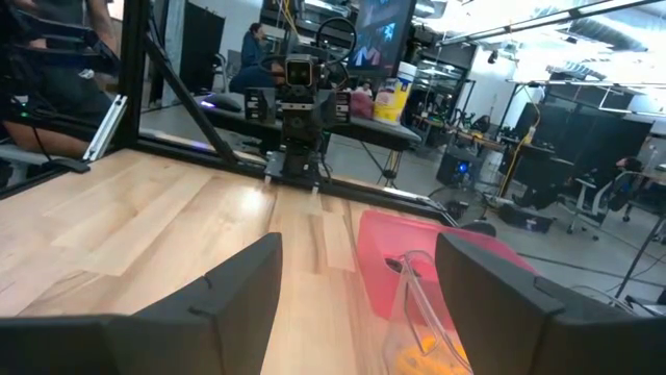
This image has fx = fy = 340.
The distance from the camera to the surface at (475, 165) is four hundred seventy-four centimetres.
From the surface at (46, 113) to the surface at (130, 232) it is fifty centimetres.
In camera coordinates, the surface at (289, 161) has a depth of seventy-five centimetres.
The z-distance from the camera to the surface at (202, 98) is one hundred eight centimetres.
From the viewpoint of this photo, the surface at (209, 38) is five hundred eight centimetres away.
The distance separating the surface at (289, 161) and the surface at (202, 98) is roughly fifty-two centimetres.
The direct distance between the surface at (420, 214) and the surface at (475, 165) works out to four hundred thirty-seven centimetres.
